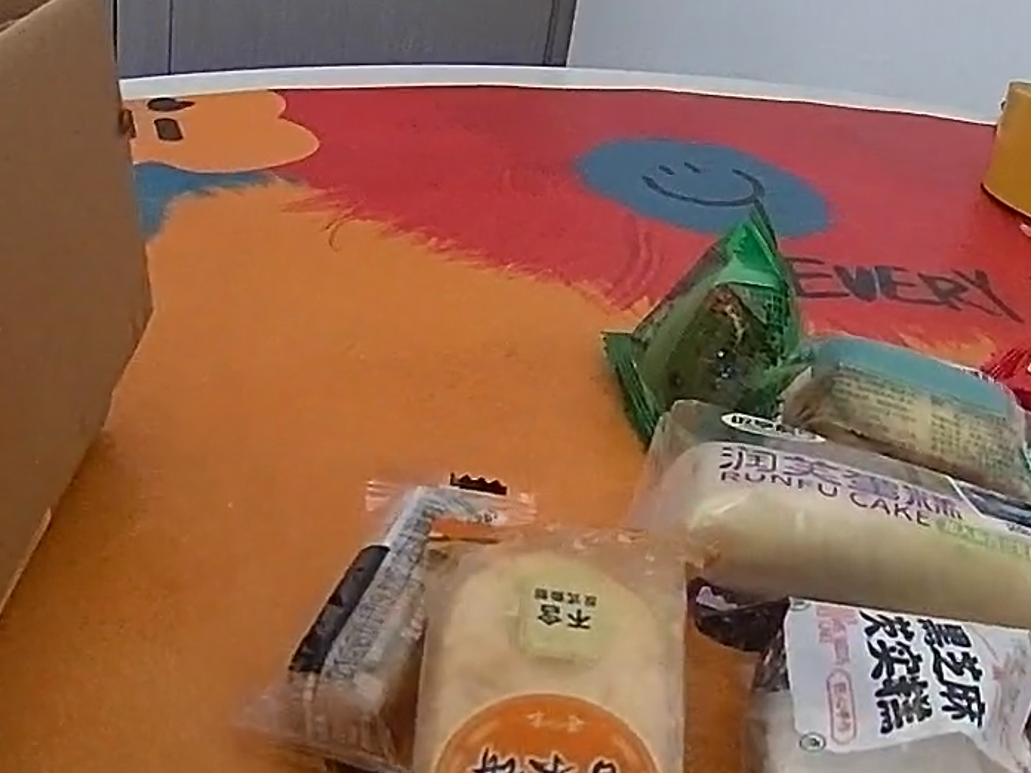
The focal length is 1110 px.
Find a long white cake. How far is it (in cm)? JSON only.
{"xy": [938, 548], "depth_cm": 19.4}
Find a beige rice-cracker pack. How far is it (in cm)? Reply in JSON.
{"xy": [553, 741], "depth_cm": 13.5}
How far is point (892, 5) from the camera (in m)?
1.067
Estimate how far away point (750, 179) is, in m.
0.404
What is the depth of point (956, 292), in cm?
35.9
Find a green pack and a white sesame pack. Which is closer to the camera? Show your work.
Green pack: pixel (716, 326), depth ≈ 24.3 cm
White sesame pack: pixel (908, 726), depth ≈ 16.3 cm
Comparison: 16.3 < 24.3
Answer: white sesame pack
